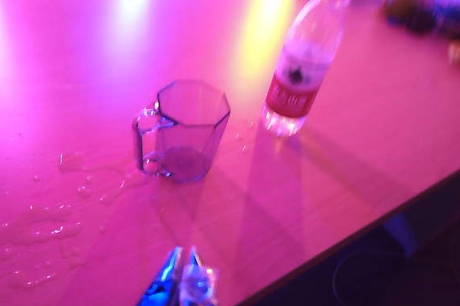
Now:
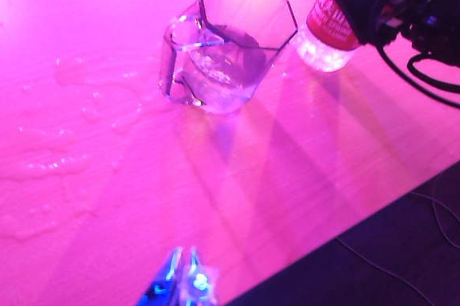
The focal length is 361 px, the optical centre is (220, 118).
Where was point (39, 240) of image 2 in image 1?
[42, 288]
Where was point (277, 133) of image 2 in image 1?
[237, 193]
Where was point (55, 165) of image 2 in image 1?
[56, 231]
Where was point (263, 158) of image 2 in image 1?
[224, 213]
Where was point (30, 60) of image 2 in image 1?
[40, 157]
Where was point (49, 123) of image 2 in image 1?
[52, 201]
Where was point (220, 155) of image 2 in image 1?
[188, 214]
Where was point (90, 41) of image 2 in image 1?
[86, 139]
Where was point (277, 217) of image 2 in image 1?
[237, 260]
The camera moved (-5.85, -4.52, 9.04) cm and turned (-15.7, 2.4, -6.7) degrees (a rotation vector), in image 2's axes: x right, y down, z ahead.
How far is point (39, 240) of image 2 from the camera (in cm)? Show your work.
Same point in image 1: (42, 288)
Lens distortion: small
Without the rotation = (42, 288) rotated by (15.7, -2.4, 6.7) degrees = (25, 160)
Disparity in y = 160 − 240 = -80 px
Pixels from centre = 160 − 118 = 42 px
Depth = (focal length × move down − pixels from centre × move ahead) ÷ disparity = (361 × (-4.52) − 42 × 9.04) ÷ (-80) = (-1631.72 − 379.68) ÷ (-80) = -2011.4 ÷ (-80) = 25.1 cm
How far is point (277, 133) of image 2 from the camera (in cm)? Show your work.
Same point in image 1: (237, 193)
Lens distortion: small
Without the rotation = (237, 193) rotated by (15.7, -2.4, 6.7) degrees = (219, 94)
Disparity in x = 219 − 277 = -58 px
Pixels from centre = 219 − 220 = -1 px
Depth = (focal length × move right − pixels from centre × move ahead) ÷ disparity = (361 × (-5.85) − (-1) × 9.04) ÷ (-58) = (-2111.85 − (-9.04)) ÷ (-58) = -2102.81 ÷ (-58) = 36.3 cm
